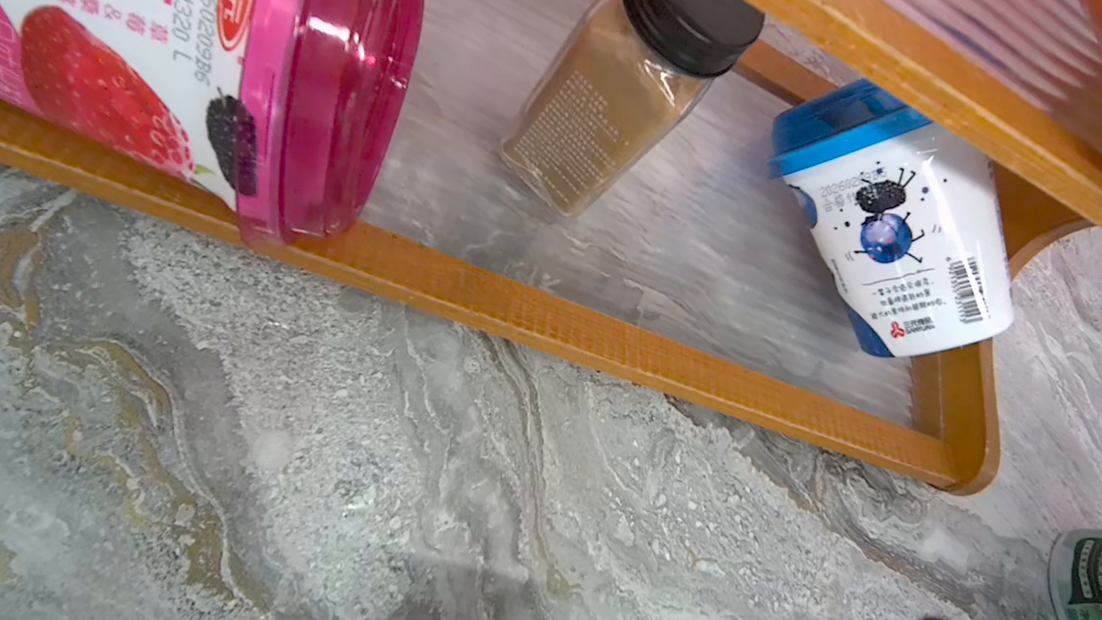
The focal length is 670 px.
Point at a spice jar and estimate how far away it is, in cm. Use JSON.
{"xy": [667, 30], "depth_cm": 18.6}
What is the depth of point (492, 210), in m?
0.27
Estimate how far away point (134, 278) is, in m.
0.21
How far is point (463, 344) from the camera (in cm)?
25.5
